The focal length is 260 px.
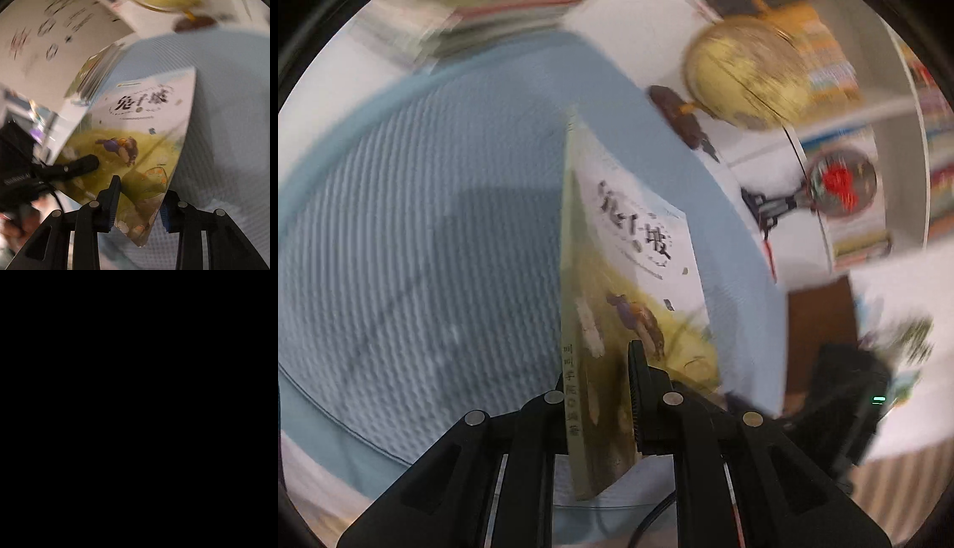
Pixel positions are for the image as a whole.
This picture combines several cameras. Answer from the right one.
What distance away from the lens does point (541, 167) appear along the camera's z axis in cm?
16.7

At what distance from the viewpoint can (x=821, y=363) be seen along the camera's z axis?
118 millimetres

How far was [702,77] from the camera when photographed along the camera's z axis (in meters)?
0.258

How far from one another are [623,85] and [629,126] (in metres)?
0.088

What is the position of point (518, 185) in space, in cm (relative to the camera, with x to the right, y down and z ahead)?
(-6.1, -6.2, 15.2)

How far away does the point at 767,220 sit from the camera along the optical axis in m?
0.565

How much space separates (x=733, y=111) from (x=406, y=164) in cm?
37.1

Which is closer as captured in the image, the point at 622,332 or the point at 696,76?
the point at 622,332

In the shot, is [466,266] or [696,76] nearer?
[466,266]

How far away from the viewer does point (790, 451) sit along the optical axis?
0.050m

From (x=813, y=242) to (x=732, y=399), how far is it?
1.852ft

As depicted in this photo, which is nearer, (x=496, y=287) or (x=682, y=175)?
(x=496, y=287)

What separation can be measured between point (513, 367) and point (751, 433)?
0.388 feet

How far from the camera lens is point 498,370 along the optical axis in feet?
0.405

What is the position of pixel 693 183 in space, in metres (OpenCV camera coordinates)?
(0.109, -0.135, 0.328)

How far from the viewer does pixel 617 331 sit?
13.6cm

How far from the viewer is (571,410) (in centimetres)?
7.8
